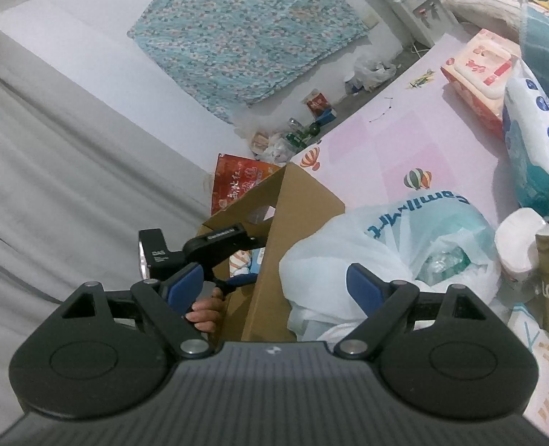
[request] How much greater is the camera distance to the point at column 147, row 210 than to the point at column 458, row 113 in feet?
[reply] About 3.9 ft.
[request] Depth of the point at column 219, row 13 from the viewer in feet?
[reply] About 4.0 ft.
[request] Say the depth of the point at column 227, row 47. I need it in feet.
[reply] About 4.5 ft.
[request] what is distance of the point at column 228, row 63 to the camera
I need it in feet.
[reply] About 4.7 ft.
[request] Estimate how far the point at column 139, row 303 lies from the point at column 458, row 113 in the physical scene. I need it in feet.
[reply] About 1.5 ft.
